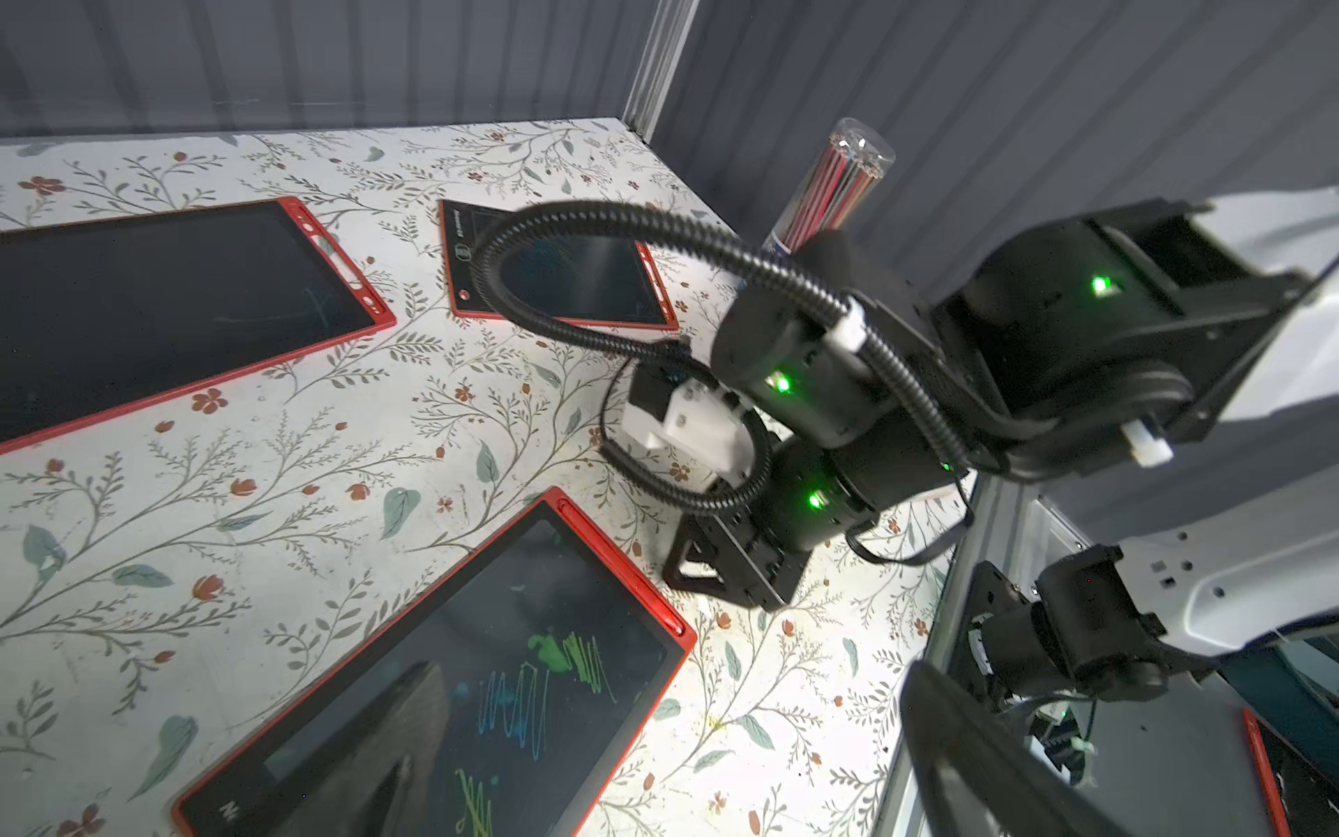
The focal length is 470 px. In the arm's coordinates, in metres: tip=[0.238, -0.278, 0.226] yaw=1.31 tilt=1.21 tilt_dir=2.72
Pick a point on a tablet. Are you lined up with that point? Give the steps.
Tablet: at (150, 306)
Going straight down, the gripper lands at: (513, 782)
Offset right in the picture: about -0.269 m
Offset up in the picture: about 0.218 m
Picture right, in the arm's axes = (cos(yaw), sin(yaw)) = (cos(1.31), sin(1.31)) = (0.258, 0.966)
Picture up, in the arm's axes = (-sin(yaw), cos(yaw)) = (-0.966, 0.258)
Move = offset right * picture right + offset up * picture up = -0.269 * (0.258, 0.966) + 0.218 * (-0.966, 0.258) = (-0.280, -0.204) m
Goal = tip + move = (0.238, -0.278) + (-0.280, -0.204) = (-0.042, -0.482) m
Distance to move = sqrt((-0.280)^2 + (-0.204)^2) = 0.346 m
Lined up (within 0.02 m)? 0.346 >= 0.02, so no
